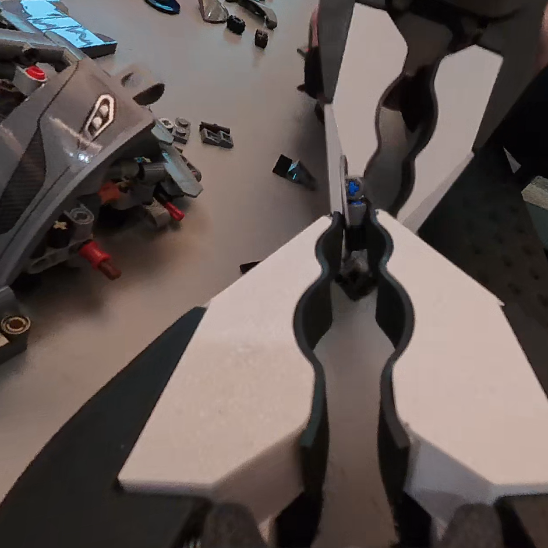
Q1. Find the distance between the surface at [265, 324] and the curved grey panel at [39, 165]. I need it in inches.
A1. Approx. 2.7 in

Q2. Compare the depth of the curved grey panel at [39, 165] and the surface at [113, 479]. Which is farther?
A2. The curved grey panel at [39, 165]

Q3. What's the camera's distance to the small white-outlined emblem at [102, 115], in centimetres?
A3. Approx. 12.1 cm

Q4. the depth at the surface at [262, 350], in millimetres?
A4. Approx. 86 mm

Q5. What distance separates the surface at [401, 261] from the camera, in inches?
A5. Approx. 4.1 in

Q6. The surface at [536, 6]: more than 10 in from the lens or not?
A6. No

